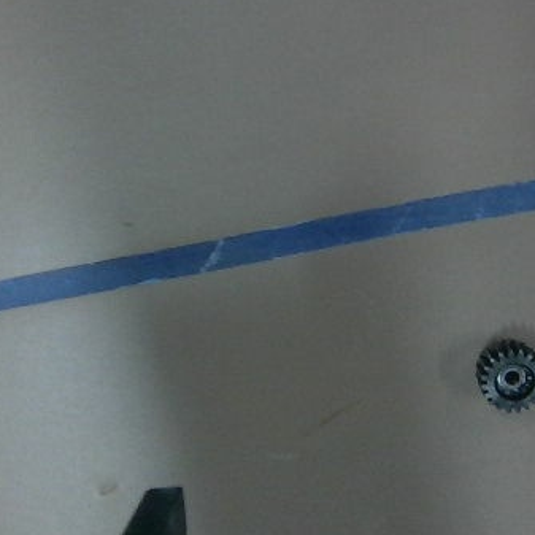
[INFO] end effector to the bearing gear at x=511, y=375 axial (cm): 8.3
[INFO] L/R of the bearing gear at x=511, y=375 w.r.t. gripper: right
